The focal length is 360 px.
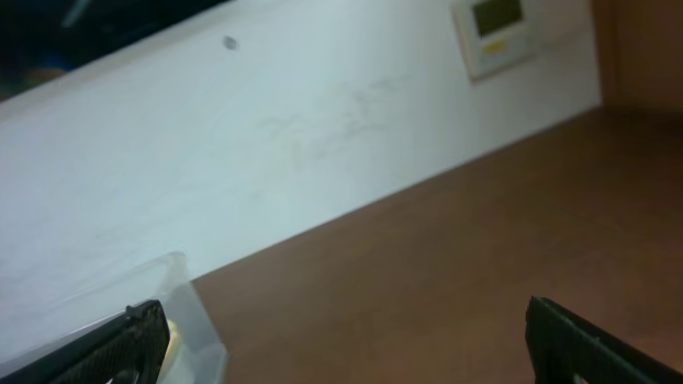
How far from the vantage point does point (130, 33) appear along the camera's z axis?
1.677 feet

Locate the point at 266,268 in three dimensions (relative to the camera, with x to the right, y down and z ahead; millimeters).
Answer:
(-123, 125, 582)

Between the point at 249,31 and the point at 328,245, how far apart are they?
351 millimetres

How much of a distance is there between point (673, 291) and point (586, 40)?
48.5 centimetres

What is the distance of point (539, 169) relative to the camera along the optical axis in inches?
20.90

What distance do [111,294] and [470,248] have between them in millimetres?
424

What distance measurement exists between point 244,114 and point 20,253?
0.449 m

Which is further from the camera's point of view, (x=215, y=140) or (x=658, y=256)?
(x=215, y=140)

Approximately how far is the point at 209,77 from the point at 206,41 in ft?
0.172

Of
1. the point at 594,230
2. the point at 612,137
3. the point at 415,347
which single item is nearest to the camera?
the point at 415,347

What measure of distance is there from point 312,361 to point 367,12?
492 millimetres

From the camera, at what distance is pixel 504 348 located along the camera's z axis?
0.992 ft

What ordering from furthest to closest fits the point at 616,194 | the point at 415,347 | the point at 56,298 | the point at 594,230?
the point at 56,298
the point at 616,194
the point at 594,230
the point at 415,347

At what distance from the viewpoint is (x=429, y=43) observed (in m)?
0.573

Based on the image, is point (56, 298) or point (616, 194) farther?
point (56, 298)

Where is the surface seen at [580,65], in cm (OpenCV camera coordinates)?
(41.6, -22.1, 61.5)

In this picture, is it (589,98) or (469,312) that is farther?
(589,98)

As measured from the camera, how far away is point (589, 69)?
0.620 metres

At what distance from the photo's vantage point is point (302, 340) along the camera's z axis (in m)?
0.403

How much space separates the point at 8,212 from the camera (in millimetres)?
568

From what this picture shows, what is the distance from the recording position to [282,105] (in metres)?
0.573

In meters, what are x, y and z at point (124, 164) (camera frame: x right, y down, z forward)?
(-0.351, -0.045, 0.569)

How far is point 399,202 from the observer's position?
0.612m
